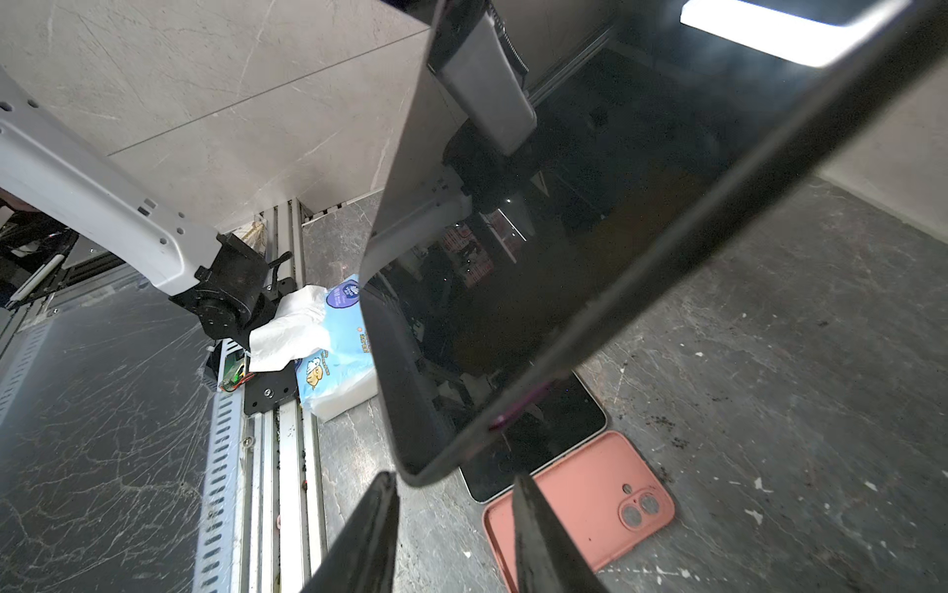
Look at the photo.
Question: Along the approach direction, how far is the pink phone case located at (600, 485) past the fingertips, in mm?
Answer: Approximately 132 mm.

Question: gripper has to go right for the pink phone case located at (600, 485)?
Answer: Yes.

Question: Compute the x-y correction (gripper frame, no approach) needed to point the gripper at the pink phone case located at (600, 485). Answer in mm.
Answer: Right by 126 mm, down by 182 mm.

